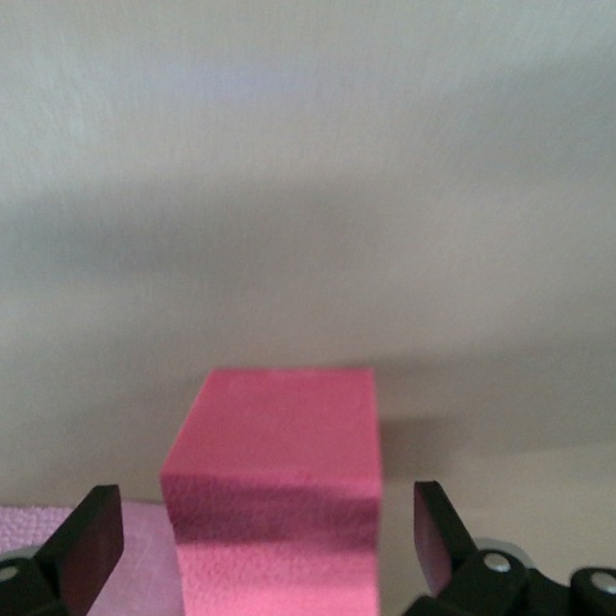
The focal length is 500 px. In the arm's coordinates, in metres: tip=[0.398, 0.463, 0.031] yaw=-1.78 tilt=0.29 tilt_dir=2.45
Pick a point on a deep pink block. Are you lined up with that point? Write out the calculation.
Deep pink block: at (271, 471)
Spot straight below the gripper: (269, 490)
Error right in the image ≈ 0.006 m
Error up in the image ≈ 0.027 m
Image right, in the arm's axes = (cos(yaw), sin(yaw)) = (cos(-1.78), sin(-1.78)) = (-0.208, -0.978)
Image up, in the arm's axes = (-sin(yaw), cos(yaw)) = (0.978, -0.208)
Move = error right × image right + error up × image up = 0.006 × (-0.208, -0.978) + 0.027 × (0.978, -0.208) = (0.025, -0.011) m
New position = tip + move = (0.398, 0.463) + (0.025, -0.011) = (0.423, 0.452) m
Distance to move = √(0.025² + (-0.011)²) = 0.027 m
Lined up (within 0.02 m)? 0.027 ≥ 0.02, so no
